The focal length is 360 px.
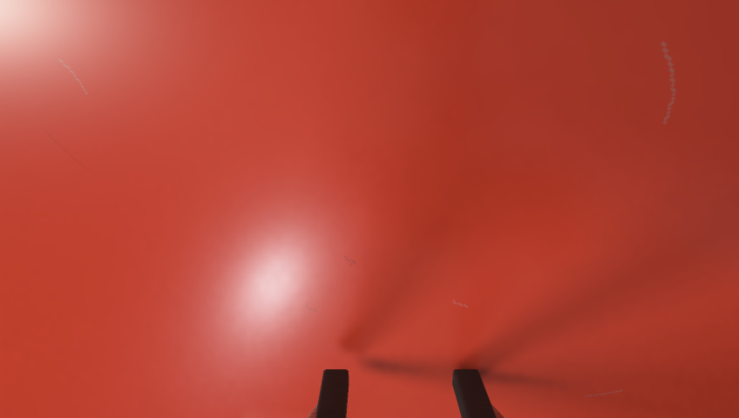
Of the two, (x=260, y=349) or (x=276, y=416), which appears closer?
(x=260, y=349)

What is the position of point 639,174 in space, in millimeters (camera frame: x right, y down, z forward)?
(69, -9, 92)

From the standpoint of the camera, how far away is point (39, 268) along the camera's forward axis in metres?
0.144

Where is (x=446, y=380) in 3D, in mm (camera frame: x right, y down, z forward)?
(30, 67, 142)

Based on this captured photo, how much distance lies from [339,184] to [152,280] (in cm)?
8.8

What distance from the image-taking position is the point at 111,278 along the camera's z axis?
0.461 ft

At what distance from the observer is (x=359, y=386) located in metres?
0.152

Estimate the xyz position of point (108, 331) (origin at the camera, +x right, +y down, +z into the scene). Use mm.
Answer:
(-115, 54, 158)

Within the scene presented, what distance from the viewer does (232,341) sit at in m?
0.149

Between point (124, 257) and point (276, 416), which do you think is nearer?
point (124, 257)

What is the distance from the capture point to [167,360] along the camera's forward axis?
0.534 feet

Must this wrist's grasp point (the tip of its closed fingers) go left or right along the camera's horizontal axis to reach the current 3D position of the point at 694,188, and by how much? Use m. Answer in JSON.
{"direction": "right", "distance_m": 0.071}

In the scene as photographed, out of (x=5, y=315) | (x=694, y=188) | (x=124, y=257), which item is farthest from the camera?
(x=5, y=315)

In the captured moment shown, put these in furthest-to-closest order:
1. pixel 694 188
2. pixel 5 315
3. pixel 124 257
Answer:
1. pixel 5 315
2. pixel 124 257
3. pixel 694 188

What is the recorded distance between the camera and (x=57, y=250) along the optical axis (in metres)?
0.137

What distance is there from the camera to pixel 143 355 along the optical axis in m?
0.164

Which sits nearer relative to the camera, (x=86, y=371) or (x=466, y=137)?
(x=466, y=137)

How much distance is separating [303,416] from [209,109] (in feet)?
0.473

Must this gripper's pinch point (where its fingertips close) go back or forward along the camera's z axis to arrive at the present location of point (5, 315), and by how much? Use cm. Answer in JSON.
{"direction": "forward", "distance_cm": 2.7}

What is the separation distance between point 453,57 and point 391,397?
134mm

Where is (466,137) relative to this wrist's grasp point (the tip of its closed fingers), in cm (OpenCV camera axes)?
(1.3, -8.3, -4.4)

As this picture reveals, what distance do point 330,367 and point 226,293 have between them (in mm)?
52

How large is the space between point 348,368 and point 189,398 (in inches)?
3.49

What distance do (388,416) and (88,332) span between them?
0.139 metres

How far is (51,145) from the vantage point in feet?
0.373

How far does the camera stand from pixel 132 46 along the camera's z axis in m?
0.094

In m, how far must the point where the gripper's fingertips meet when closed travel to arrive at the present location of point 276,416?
0.076
